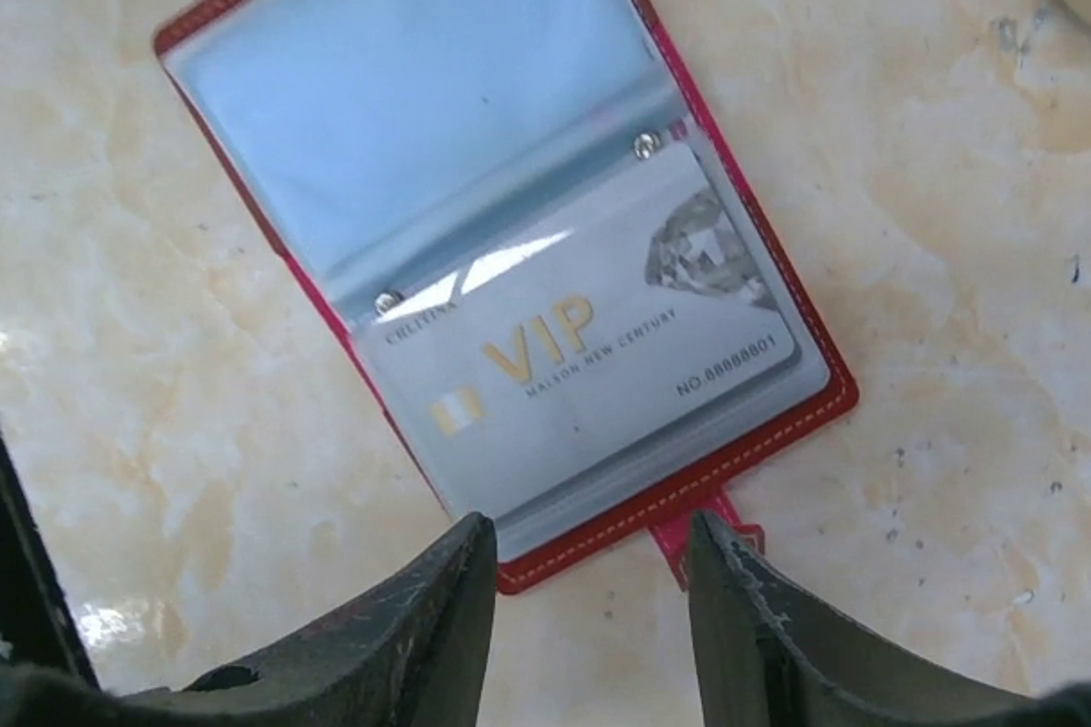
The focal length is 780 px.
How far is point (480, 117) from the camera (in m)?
0.173
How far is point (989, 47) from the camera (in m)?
0.179
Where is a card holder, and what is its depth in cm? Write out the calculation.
Pixel: (444, 166)
Opposite edges: (348, 354), (718, 130)
Size in pixels = sqrt((718 - 348)^2 + (354 - 130)^2) = 433 px
Real size: about 10.0 cm
Depth = focal length * real size / size in pixels = 780 * 10.0 / 433 = 18.0 cm
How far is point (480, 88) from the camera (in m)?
0.172
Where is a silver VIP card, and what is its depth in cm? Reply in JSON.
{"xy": [585, 352], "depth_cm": 17.6}
